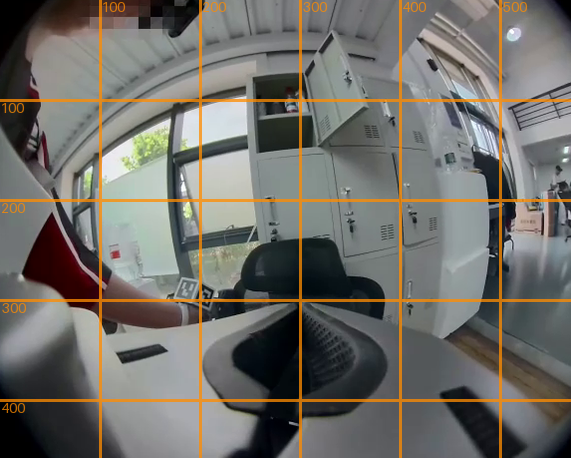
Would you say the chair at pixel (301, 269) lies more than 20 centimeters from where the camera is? Yes.
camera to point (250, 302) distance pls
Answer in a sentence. Point (250, 302) sits 53.7 centimeters from the camera.
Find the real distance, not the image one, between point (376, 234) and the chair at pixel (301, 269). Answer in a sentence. Between point (376, 234) and the chair at pixel (301, 269), the distance is 35.9 centimeters.
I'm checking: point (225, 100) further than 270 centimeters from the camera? No.
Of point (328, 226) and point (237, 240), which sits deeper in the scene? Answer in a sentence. Of the two, point (328, 226) and point (237, 240), the farther is point (237, 240).
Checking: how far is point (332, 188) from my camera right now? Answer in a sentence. The distance between the camera and point (332, 188) comes out to 54.9 centimeters.
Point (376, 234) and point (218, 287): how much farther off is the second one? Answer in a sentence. Point (218, 287) sits deeper in the scene than point (376, 234), by 84.2 centimeters.
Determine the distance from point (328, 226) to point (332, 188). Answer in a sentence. The 3D distance between point (328, 226) and point (332, 188) comes to 14.7 centimeters.
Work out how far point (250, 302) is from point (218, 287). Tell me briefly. Straight-line distance, point (250, 302) to point (218, 287): 105.9 centimeters.
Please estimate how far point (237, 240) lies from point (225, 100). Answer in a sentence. Between point (237, 240) and point (225, 100), the distance is 150.1 centimeters.
